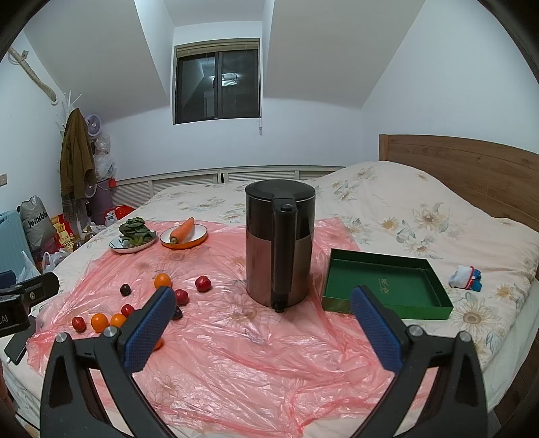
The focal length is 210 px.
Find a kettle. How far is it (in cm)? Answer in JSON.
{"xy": [279, 221], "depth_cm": 27.7}
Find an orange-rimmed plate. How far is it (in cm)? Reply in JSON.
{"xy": [197, 236], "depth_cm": 68.2}
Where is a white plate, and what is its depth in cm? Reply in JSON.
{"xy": [115, 244], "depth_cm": 61.5}
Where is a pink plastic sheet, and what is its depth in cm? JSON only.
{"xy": [242, 367], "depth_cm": 23.9}
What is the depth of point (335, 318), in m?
0.34
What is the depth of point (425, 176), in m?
0.83
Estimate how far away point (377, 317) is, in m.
0.07
